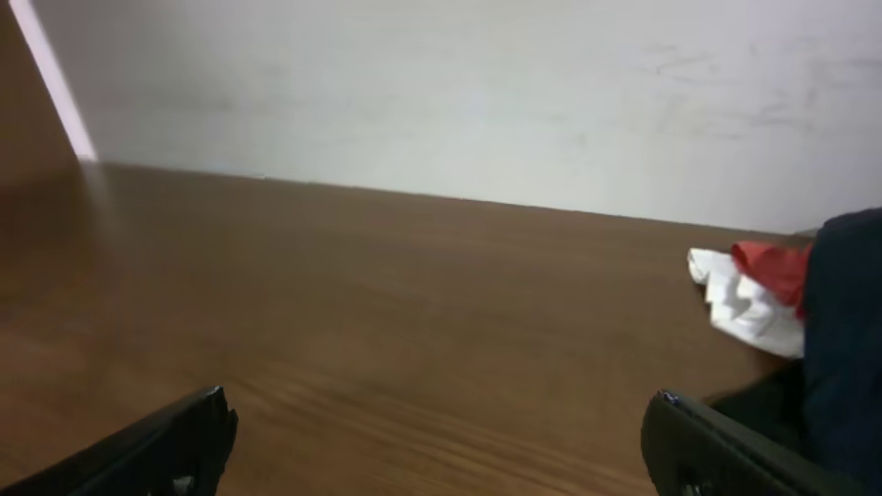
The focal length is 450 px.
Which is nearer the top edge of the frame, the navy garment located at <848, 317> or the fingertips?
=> the navy garment located at <848, 317>
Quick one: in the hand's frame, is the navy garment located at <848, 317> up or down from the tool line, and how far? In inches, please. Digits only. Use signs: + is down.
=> 4
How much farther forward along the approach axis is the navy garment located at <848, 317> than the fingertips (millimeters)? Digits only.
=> 190
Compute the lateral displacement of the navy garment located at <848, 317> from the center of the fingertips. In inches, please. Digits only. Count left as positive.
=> -11
